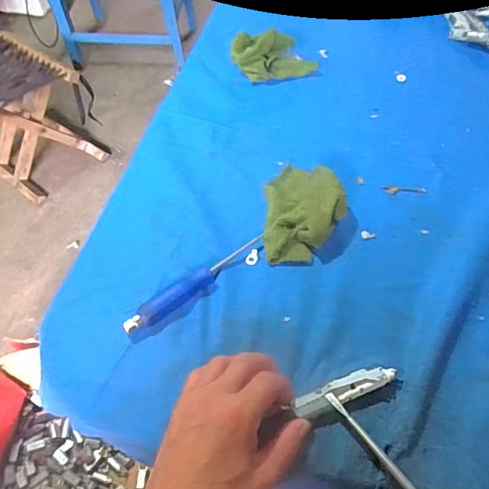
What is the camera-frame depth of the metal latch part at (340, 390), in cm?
35.8
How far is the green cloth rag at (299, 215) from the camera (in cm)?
47.4
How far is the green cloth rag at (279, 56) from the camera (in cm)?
64.1
